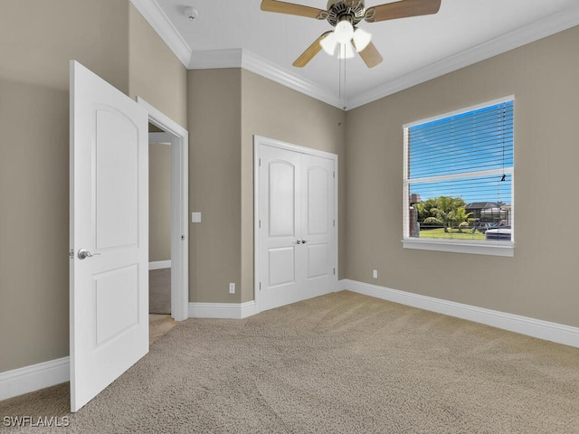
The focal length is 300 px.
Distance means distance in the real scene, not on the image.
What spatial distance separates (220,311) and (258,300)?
0.46 m

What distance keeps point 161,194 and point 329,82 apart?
15.1 ft

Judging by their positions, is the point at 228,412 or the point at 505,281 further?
the point at 505,281

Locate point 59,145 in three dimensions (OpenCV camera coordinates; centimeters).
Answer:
(-159, -50, 207)

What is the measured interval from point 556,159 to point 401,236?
1.78m

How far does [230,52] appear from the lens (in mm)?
3340

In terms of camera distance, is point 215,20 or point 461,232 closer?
point 215,20

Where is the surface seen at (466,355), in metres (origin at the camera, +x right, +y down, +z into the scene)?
(1.48, 1.16, 2.51)

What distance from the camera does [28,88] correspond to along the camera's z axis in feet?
6.40

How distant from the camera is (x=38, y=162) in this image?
6.54 ft

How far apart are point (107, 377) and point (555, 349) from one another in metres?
3.60

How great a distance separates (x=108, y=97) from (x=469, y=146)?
3.56m

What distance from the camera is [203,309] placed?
134 inches

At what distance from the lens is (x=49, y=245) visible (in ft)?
6.69

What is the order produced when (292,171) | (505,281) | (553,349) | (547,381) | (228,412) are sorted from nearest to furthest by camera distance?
(228,412), (547,381), (553,349), (505,281), (292,171)

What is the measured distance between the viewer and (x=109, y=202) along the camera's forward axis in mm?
2068

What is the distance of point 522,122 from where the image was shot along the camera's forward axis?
2.96 meters

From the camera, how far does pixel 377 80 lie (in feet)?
13.3

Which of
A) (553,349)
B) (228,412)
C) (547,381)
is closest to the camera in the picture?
(228,412)

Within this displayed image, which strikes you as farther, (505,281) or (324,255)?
(324,255)

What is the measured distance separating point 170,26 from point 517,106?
3488 millimetres

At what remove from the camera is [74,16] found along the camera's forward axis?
6.97ft

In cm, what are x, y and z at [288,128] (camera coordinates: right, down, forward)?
(-2, -117, 398)
